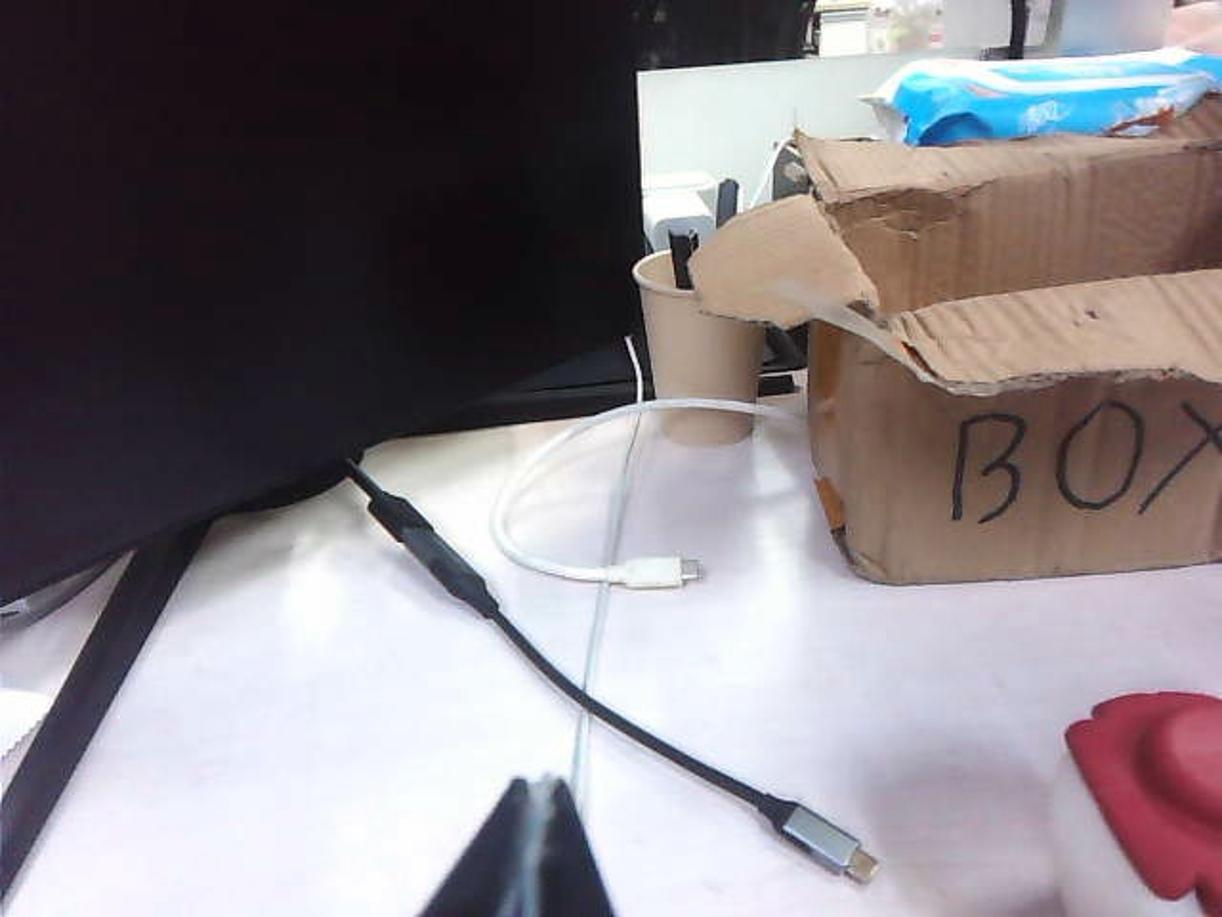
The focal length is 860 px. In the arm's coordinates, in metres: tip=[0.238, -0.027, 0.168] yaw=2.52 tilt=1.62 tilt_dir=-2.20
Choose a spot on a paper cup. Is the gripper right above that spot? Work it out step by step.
Paper cup: pixel (695, 354)
Where the gripper would land: below the picture
Offset right in the picture ≈ 0.039 m
Offset up in the picture ≈ 0.359 m
Picture right, in the arm's axes = (cos(yaw), sin(yaw)) = (cos(2.52), sin(2.52)) = (-0.813, 0.582)
Picture up, in the arm's axes = (-sin(yaw), cos(yaw)) = (-0.582, -0.813)
Move = offset right * picture right + offset up * picture up = 0.039 * (-0.813, 0.582) + 0.359 * (-0.582, -0.813) = (-0.241, -0.269) m
Goal = tip + move = (0.238, -0.027) + (-0.241, -0.269) = (-0.003, -0.296) m
Distance to move = sqrt((-0.241)^2 + (-0.269)^2) = 0.361 m
Lined up (within 0.02 m)? 0.361 >= 0.02, so no
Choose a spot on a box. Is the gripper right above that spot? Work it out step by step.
Box: pixel (1032, 480)
Where the gripper would land: below the picture
Offset right in the picture ≈ 0.162 m
Offset up in the picture ≈ 0.236 m
Picture right, in the arm's axes = (cos(yaw), sin(yaw)) = (cos(2.52), sin(2.52)) = (-0.813, 0.582)
Picture up, in the arm's axes = (-sin(yaw), cos(yaw)) = (-0.582, -0.813)
Move = offset right * picture right + offset up * picture up = 0.162 * (-0.813, 0.582) + 0.236 * (-0.582, -0.813) = (-0.269, -0.098) m
Goal = tip + move = (0.238, -0.027) + (-0.269, -0.098) = (-0.031, -0.125) m
Distance to move = sqrt((-0.269)^2 + (-0.098)^2) = 0.286 m
Lined up (within 0.02 m)? 0.286 >= 0.02, so no
